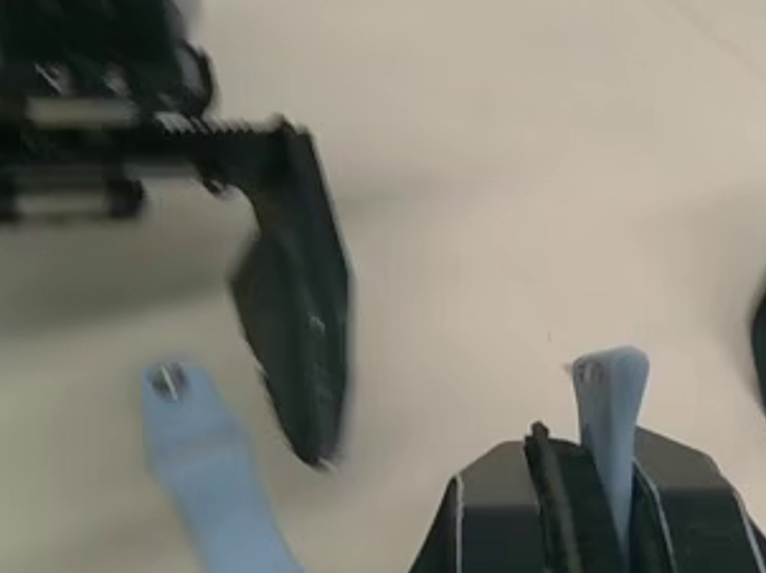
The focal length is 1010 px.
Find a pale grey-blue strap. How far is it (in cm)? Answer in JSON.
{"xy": [199, 450], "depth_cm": 26.3}
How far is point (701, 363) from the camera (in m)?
0.300
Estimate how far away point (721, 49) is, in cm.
42.1
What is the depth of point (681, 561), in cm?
6.9
